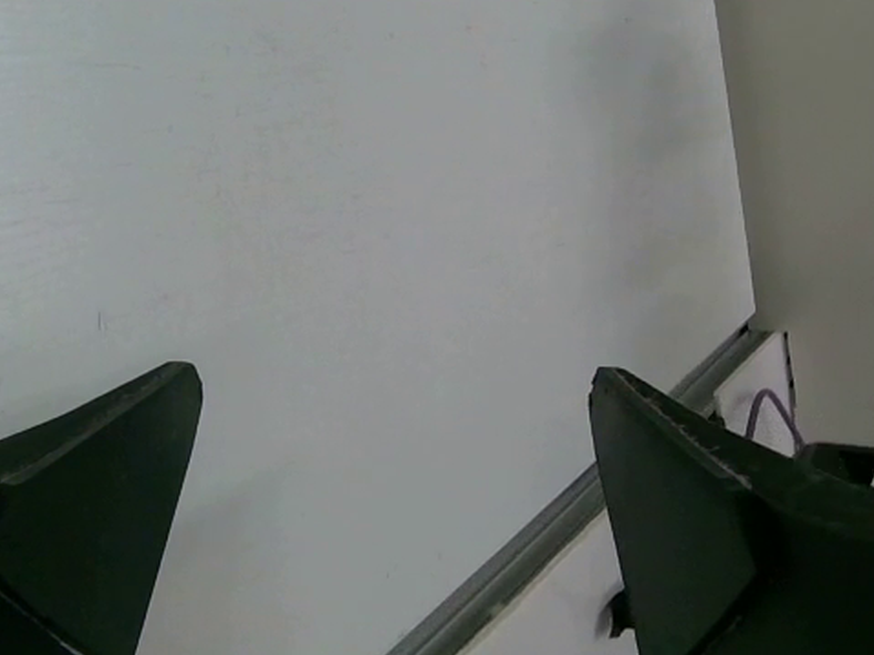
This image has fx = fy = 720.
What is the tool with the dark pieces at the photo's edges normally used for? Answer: Grasping and holding objects
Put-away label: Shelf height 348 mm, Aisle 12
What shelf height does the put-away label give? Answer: 348 mm
How far does the metal rail seen at x=522, y=550 sit to either side of the jaws? Answer: Right: 7.0 centimeters.
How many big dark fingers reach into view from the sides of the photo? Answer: There are two big dark fingers.
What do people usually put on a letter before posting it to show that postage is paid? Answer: A stamp
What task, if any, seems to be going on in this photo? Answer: No clear task; nothing is being held
What's the along-axis gap between the gripper tips and the metal rail seen at x=522, y=550? Answer: 7.8 centimeters.
